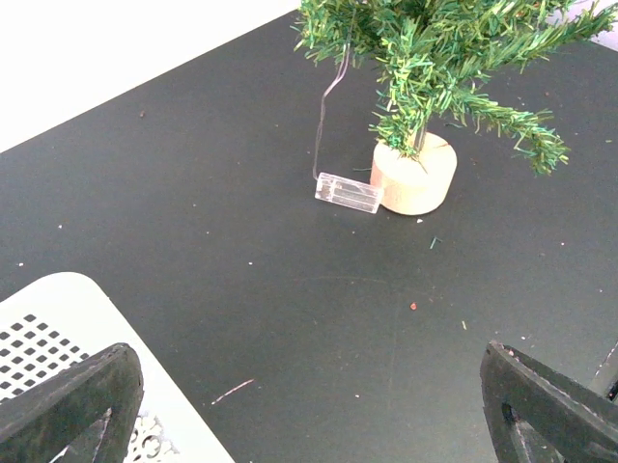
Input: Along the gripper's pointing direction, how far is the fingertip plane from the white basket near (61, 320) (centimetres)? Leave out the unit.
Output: 17.5
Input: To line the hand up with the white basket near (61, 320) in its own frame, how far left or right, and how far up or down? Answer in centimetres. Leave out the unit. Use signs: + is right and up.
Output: [-21.1, -12.8]
